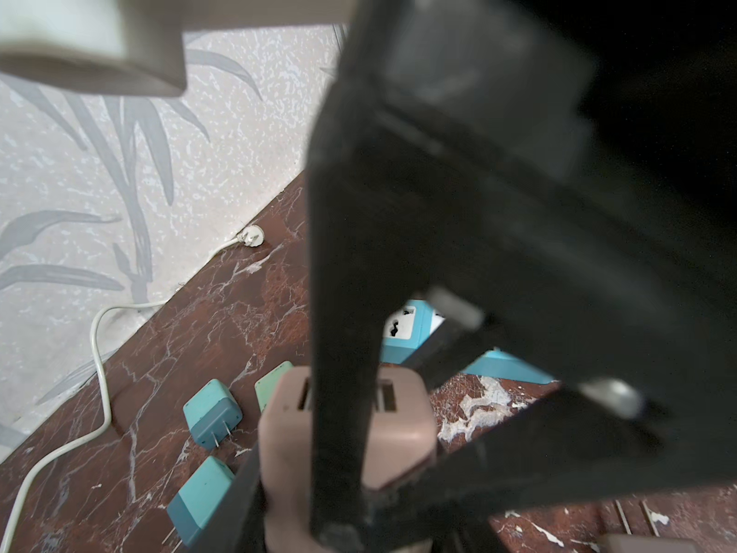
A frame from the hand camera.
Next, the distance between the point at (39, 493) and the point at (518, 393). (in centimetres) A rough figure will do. 49
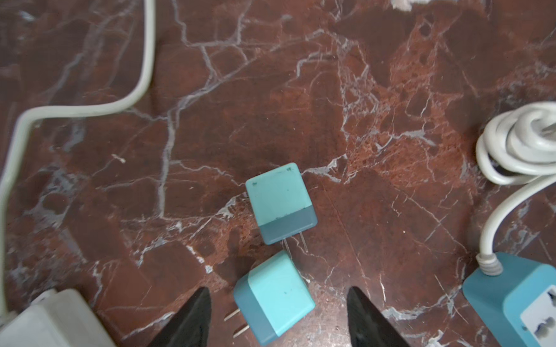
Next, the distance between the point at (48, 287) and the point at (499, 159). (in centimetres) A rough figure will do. 36
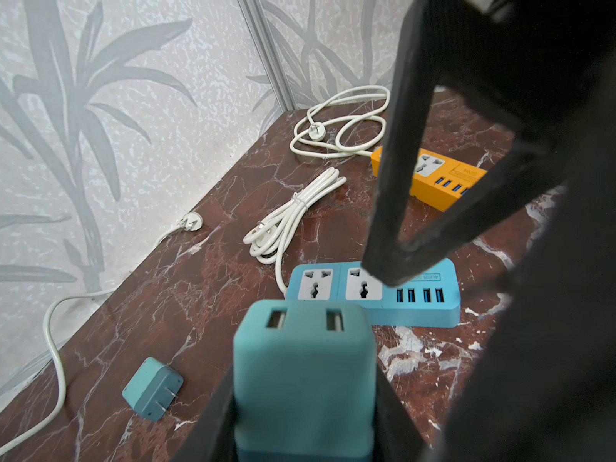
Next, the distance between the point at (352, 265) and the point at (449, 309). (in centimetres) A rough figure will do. 9
